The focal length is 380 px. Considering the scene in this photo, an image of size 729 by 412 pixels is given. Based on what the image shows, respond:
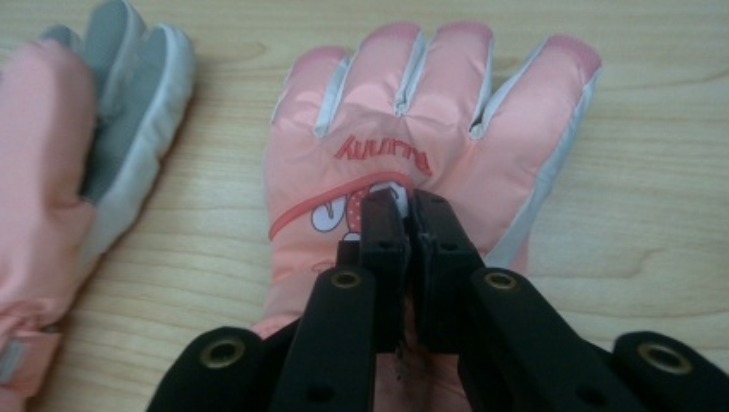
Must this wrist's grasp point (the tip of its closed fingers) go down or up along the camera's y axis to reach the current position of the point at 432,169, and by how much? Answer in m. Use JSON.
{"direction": "up", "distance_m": 0.018}

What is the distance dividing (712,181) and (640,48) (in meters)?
0.08

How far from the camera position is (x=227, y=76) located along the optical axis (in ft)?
0.65

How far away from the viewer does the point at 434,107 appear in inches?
4.84

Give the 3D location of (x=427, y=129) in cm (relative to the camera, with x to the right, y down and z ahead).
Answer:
(2.0, -2.4, 12.0)

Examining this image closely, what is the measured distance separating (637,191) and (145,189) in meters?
0.21

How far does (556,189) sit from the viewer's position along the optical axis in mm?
159

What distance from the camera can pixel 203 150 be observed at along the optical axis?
0.587ft

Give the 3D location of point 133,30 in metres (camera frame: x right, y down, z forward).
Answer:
(-0.106, -0.081, 0.170)

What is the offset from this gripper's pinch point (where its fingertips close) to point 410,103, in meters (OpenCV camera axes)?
(0.007, -0.041, 0.015)

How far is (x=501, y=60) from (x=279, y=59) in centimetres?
11.7

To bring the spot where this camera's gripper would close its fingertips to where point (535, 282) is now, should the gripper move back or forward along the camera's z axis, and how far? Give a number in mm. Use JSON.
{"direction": "forward", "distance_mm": 31}

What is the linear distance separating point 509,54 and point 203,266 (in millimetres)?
180

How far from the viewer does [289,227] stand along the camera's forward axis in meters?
0.12

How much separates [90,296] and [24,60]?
9.1 cm

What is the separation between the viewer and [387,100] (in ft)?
0.41

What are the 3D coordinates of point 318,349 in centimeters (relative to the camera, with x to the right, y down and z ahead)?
(-0.7, 2.1, 5.4)

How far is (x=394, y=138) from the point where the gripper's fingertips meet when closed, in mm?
27

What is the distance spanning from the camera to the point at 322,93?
13.1 centimetres

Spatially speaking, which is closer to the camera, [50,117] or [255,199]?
[50,117]

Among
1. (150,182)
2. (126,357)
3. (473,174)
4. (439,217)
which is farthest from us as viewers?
(150,182)

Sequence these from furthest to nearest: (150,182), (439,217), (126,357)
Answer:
1. (150,182)
2. (126,357)
3. (439,217)

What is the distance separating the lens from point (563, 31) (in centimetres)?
19.8

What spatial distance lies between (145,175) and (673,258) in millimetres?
217

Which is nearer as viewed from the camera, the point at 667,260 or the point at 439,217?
the point at 439,217

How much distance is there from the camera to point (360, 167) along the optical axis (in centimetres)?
11.2

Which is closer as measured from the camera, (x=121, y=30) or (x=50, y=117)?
(x=50, y=117)
